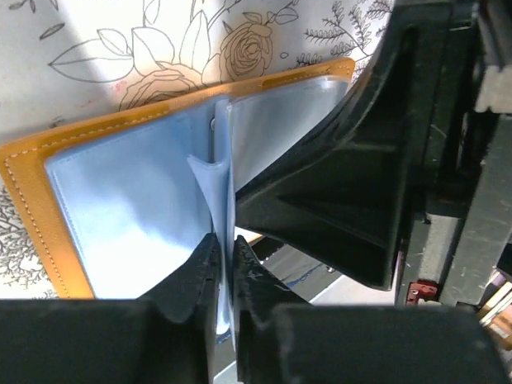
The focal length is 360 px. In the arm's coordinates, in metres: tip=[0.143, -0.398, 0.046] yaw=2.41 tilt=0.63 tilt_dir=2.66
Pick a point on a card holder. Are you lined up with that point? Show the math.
Card holder: at (119, 179)
Going straight down, the gripper lands at: (191, 204)
Offset right in the picture ~ -0.028 m
Offset up in the picture ~ 0.027 m
Picture right, in the arm's axes = (cos(yaw), sin(yaw)) = (cos(2.41), sin(2.41)) = (-0.744, 0.668)
Picture up, in the arm's axes = (-sin(yaw), cos(yaw)) = (-0.668, -0.744)
Move = offset right * picture right + offset up * picture up = -0.028 * (-0.744, 0.668) + 0.027 * (-0.668, -0.744) = (0.003, -0.039) m
Goal = tip + move = (0.143, -0.398) + (0.003, -0.039) = (0.146, -0.437) m
Distance to move = sqrt(0.003**2 + (-0.039)**2) = 0.039 m
Lined up (within 0.02 m)? 0.039 >= 0.02, so no
